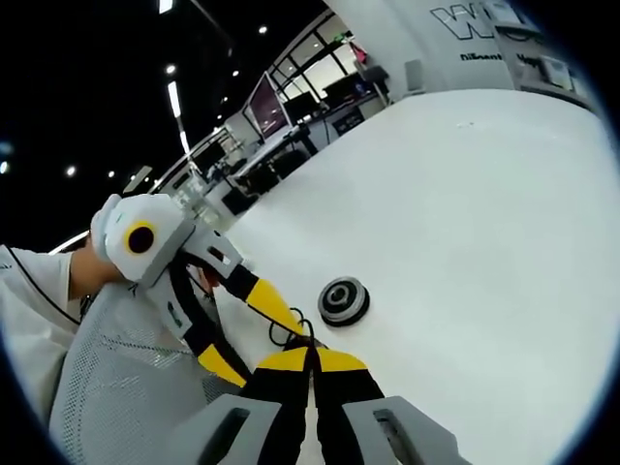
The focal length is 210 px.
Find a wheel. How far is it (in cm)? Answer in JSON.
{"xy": [343, 299], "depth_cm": 15.7}
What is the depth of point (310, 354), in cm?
9.8
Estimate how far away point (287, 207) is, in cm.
41.9
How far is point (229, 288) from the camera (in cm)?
14.3
